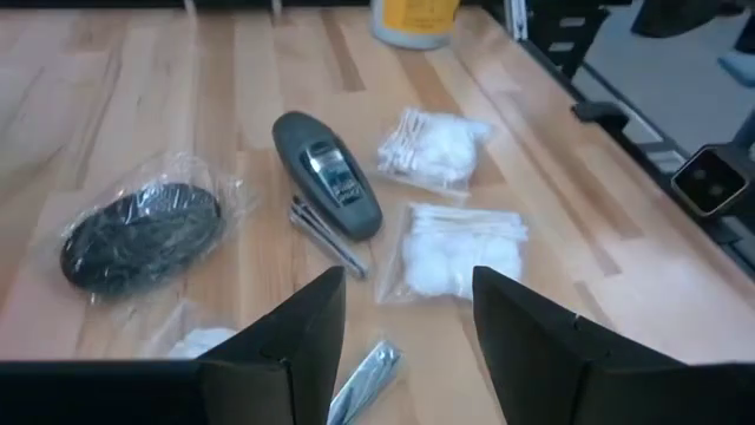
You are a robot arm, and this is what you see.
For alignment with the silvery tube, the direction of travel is left.
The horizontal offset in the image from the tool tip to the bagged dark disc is one hundred sixty-eight millimetres left.
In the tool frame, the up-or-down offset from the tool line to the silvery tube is one hundred one millimetres down.
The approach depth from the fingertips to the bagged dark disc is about one hundred thirty-seven millimetres.
